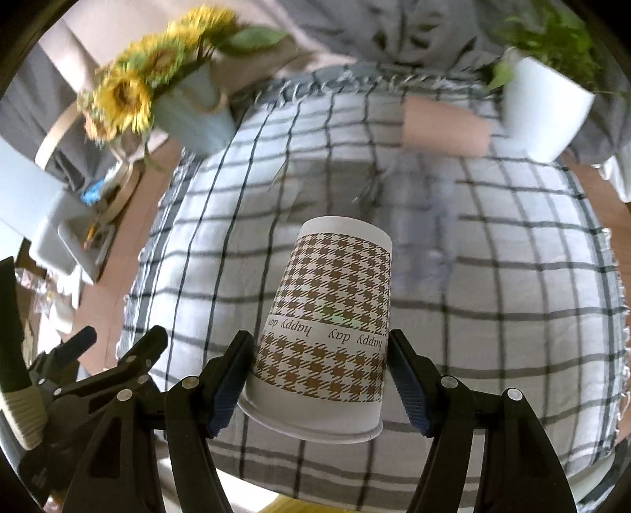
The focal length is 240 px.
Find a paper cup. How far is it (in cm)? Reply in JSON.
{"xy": [314, 383], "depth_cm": 8.5}
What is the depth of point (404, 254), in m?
0.220
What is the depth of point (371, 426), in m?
0.084
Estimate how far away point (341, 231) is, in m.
0.116
